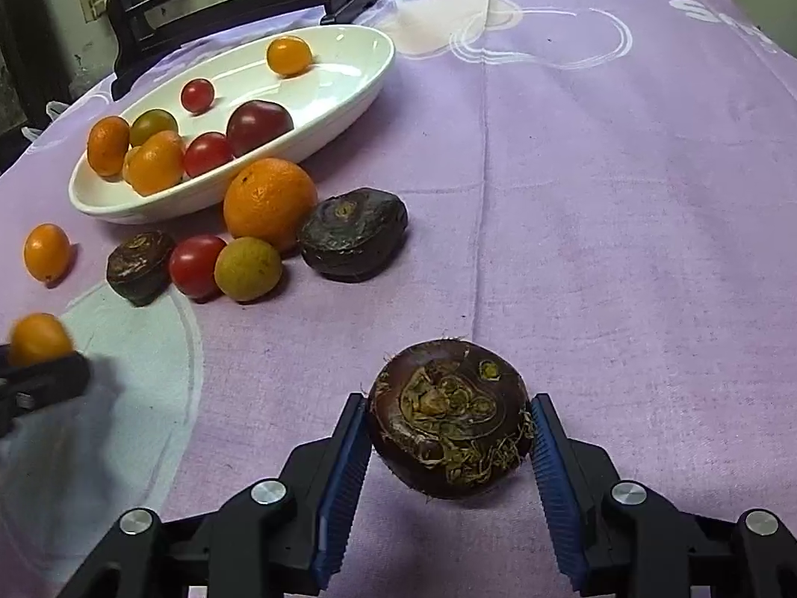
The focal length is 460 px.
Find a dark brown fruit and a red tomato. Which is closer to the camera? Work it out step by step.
Dark brown fruit: pixel (450, 419), depth ≈ 10.6 cm
Red tomato: pixel (193, 261), depth ≈ 17.8 cm
Comparison: 10.6 < 17.8
Closer: dark brown fruit
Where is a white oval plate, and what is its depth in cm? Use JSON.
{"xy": [337, 65], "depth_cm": 32.8}
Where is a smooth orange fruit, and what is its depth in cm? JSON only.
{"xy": [271, 196], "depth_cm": 18.4}
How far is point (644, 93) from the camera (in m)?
0.25
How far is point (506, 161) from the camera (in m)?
0.23
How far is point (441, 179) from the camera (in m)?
0.22
